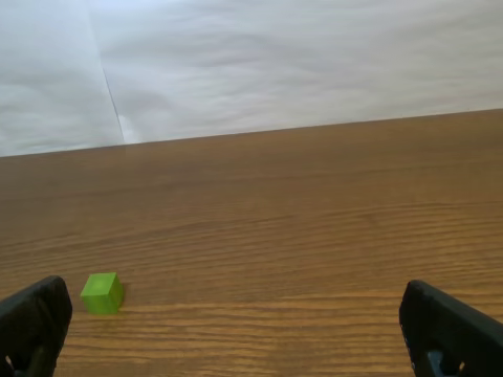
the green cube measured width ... 3.9 cm.
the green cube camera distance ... 31.5 cm.
